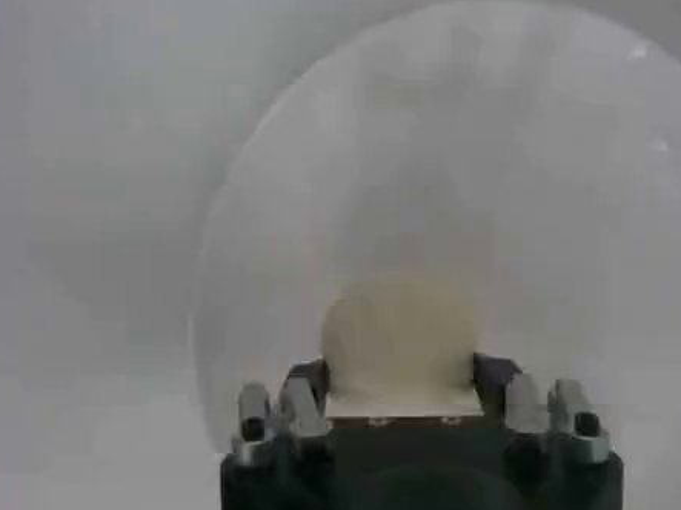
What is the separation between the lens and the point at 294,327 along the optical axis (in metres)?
0.250

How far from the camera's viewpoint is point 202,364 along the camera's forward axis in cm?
24.6

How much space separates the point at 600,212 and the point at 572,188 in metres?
0.021

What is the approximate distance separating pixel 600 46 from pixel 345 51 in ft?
0.437

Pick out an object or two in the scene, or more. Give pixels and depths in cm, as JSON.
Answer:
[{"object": "bun", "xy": [395, 335], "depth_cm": 18.4}, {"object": "plate", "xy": [621, 192], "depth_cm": 25.7}]

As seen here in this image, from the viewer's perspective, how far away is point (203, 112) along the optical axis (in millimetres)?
245

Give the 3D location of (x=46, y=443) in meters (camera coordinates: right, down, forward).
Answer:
(-0.137, 0.088, 0.245)

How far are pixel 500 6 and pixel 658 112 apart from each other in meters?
0.103

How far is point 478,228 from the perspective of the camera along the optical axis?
0.253 m

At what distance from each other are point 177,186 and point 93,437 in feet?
0.412

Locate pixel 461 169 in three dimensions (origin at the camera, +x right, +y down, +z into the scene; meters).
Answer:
(0.062, -0.043, 0.251)

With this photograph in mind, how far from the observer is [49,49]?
0.241 meters

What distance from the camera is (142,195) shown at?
24.5cm

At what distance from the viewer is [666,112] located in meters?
0.254

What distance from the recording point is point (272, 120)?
9.58 inches
